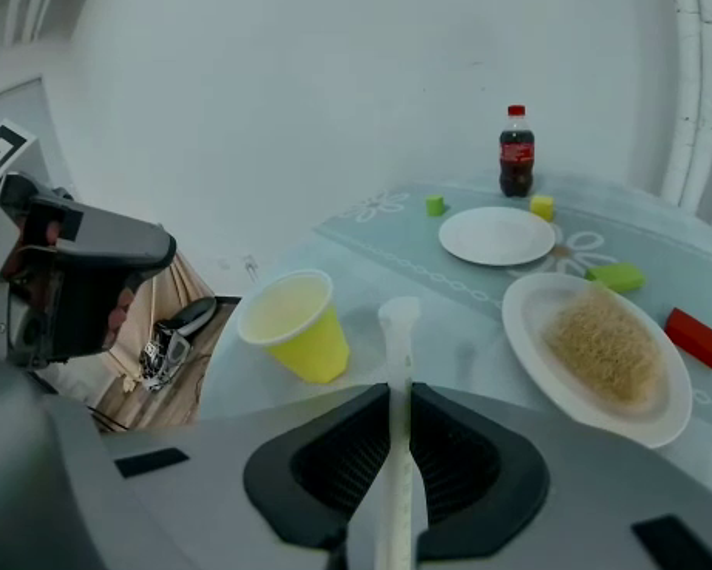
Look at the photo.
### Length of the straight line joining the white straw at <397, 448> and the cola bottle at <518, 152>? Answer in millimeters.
427 mm

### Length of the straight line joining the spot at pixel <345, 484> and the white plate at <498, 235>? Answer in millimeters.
306 mm

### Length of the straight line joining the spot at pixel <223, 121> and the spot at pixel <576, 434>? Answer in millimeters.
1244 mm

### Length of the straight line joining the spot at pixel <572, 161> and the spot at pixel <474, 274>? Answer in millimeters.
654 mm

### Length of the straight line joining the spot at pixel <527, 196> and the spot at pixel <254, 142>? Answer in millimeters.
959 mm

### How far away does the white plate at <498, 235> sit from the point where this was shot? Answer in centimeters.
26.7 cm

